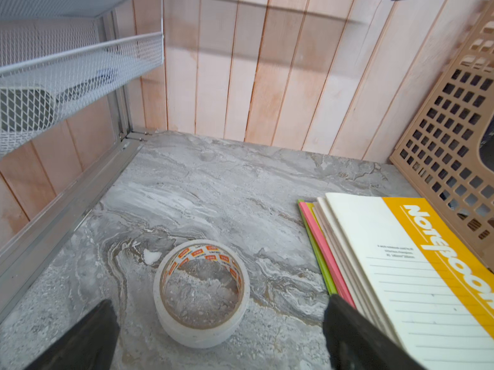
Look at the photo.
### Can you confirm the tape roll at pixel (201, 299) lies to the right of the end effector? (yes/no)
no

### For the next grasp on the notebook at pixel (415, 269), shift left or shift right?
right

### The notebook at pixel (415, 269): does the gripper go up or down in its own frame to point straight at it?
down

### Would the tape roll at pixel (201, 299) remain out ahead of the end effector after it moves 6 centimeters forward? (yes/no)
yes

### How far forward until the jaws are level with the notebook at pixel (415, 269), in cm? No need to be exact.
roughly 9 centimeters

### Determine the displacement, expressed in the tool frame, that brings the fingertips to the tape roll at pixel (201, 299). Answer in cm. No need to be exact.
left by 2 centimeters; down by 11 centimeters; forward by 8 centimeters

